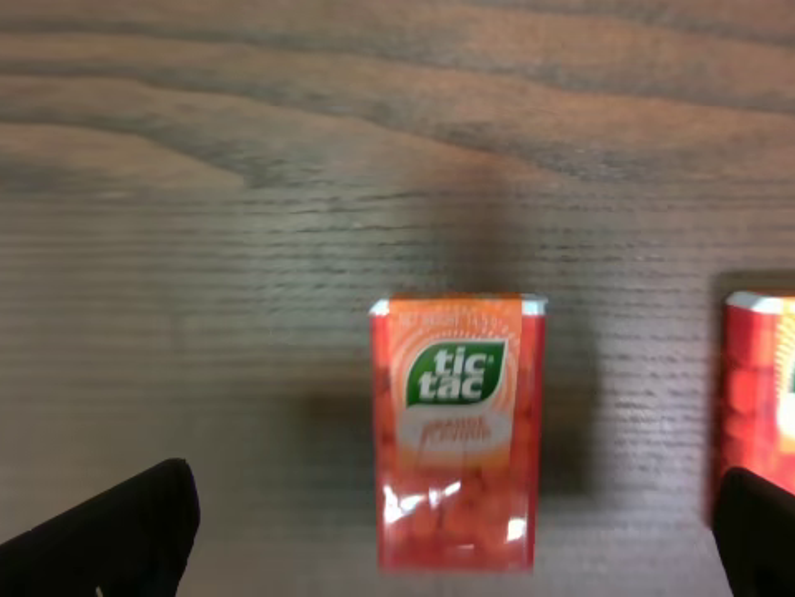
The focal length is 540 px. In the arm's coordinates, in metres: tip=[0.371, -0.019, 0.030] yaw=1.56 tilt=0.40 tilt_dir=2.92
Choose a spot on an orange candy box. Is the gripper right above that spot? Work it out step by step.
Orange candy box: at (457, 342)
Where the gripper would land: (443, 458)
Gap right in the image ≈ 0.003 m
Gap up in the image ≈ 0.026 m
Image right, in the arm's axes = (cos(yaw), sin(yaw)) = (cos(1.56), sin(1.56)) = (0.011, 1.000)
Image up, in the arm's axes = (-sin(yaw), cos(yaw)) = (-1.000, 0.011)
Move = gap right × image right + gap up × image up = 0.003 × (0.011, 1.000) + 0.026 × (-1.000, 0.011) = (-0.026, 0.003) m
Goal = tip + move = (0.371, -0.019) + (-0.026, 0.003) = (0.345, -0.016) m
Length of the move = √((-0.026)² + 0.003²) = 0.026 m
Lined up (within 0.02 m)? 0.026 ≥ 0.02, so no
